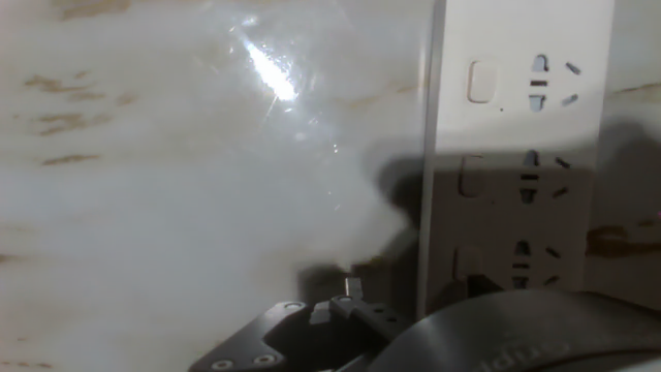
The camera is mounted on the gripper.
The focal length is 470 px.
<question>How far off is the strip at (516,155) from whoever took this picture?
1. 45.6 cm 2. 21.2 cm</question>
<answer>2</answer>
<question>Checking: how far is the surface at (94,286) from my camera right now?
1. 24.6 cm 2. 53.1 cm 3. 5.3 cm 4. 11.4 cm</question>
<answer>1</answer>
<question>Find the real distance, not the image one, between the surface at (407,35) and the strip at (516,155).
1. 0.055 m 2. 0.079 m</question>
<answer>2</answer>
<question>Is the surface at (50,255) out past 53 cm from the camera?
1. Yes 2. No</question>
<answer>2</answer>
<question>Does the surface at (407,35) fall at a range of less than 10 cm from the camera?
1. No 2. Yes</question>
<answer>1</answer>
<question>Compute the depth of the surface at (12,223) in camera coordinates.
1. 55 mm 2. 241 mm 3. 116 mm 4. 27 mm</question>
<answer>2</answer>
